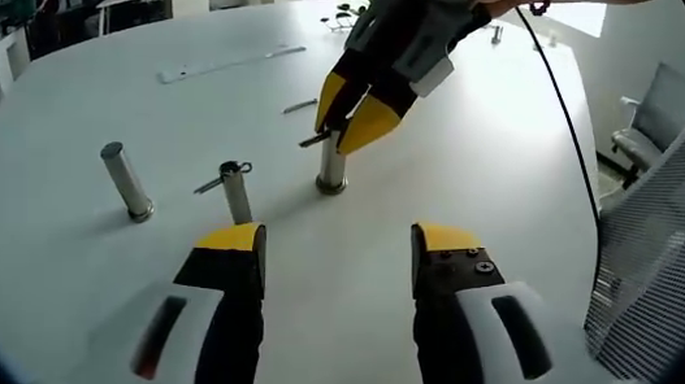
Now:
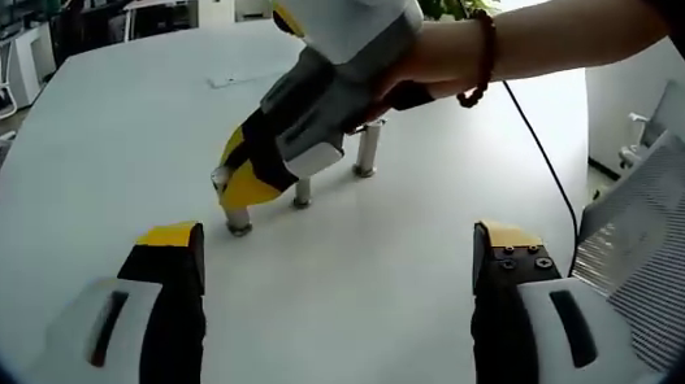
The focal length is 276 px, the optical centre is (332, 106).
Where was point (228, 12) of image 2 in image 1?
[202, 4]
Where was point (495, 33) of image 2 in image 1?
moved
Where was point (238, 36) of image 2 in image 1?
[202, 26]
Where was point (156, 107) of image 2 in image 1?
[100, 109]
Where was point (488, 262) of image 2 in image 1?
on the gripper
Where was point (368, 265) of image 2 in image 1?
[333, 320]
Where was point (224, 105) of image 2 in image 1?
[170, 103]
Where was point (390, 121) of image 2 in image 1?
hidden
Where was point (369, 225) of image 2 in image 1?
[336, 261]
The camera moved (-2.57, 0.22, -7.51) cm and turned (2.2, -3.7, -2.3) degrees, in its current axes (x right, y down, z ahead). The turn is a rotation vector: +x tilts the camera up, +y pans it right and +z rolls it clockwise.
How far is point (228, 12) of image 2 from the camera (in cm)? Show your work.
Same point in image 1: (202, 4)
Lens distortion: too large to triangulate
Depth ~ 275.2 cm
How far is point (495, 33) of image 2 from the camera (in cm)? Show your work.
Same point in image 1: it moved, so can't triangulate
Depth ~ 15.8 cm
